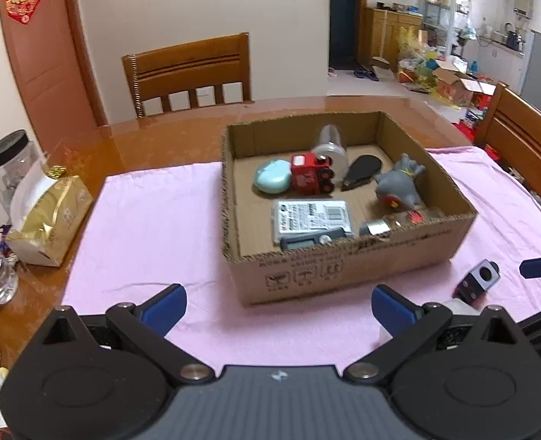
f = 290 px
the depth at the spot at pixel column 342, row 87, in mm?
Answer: About 2747 mm
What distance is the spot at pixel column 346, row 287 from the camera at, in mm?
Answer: About 282 mm
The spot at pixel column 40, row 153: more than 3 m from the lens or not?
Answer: No
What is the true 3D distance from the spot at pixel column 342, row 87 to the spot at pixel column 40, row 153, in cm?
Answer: About 277.0 cm
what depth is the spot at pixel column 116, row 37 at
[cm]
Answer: About 152.4 cm
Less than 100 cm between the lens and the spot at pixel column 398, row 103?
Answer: Yes
